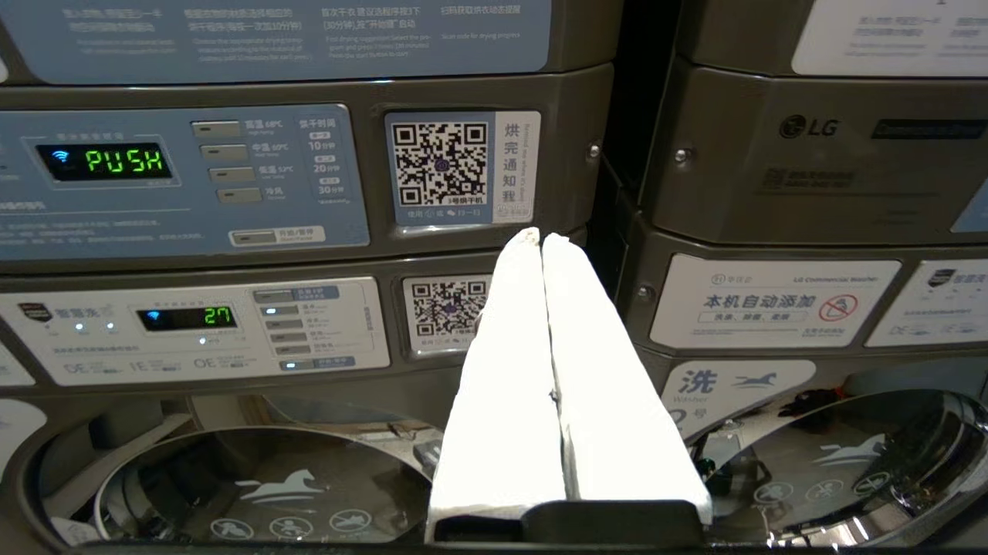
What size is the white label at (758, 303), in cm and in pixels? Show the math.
Real size ≈ 19.2 cm
Endpoints: (660, 300), (872, 307)
Size in the image = sqrt((872 - 660)^2 + (307 - 300)^2) = 212 px
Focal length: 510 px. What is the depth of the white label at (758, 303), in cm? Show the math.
Depth = focal length * real size / size in the image = 510 * 19.2 / 212 = 46.2 cm
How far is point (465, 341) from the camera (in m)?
0.46
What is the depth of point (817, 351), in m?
0.49
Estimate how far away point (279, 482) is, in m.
0.60
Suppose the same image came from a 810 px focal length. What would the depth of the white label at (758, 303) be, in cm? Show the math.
Depth = focal length * real size / size in the image = 810 * 19.2 / 212 = 73.4 cm
